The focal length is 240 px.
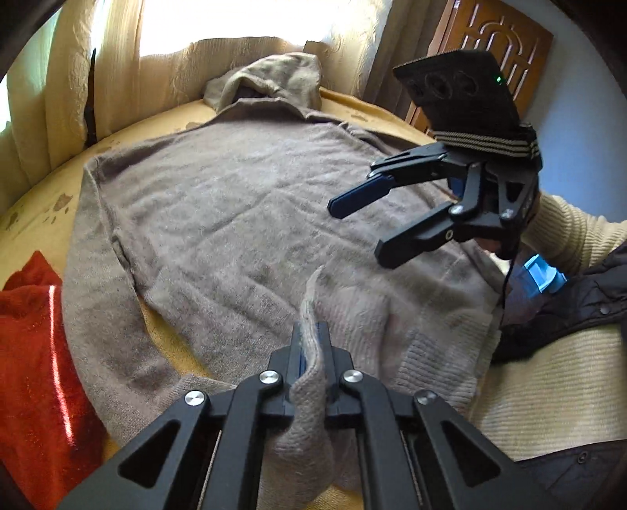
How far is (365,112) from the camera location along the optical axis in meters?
0.50

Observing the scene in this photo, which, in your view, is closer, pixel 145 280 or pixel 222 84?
pixel 145 280

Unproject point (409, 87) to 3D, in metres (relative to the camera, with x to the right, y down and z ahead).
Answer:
(0.079, -0.142, 0.138)

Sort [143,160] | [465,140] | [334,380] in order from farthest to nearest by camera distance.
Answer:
[143,160]
[465,140]
[334,380]

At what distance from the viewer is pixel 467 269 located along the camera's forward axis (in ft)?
0.76

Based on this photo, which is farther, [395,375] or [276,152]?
[276,152]

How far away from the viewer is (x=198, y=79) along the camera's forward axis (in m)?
0.38

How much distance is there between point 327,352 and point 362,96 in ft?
2.72

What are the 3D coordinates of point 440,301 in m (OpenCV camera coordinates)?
(0.123, 0.032, 0.199)

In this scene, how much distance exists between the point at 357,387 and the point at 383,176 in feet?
0.55

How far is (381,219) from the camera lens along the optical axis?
0.821ft

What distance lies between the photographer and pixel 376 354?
162 millimetres

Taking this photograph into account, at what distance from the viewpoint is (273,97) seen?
0.39m

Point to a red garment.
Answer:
(31,353)

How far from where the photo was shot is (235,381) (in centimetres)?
14.0

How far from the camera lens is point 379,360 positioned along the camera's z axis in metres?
0.16

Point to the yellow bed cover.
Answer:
(39, 204)

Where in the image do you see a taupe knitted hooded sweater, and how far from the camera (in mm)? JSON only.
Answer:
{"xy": [235, 204], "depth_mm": 229}

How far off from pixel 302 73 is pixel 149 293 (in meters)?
0.52

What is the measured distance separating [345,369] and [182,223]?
0.20 metres
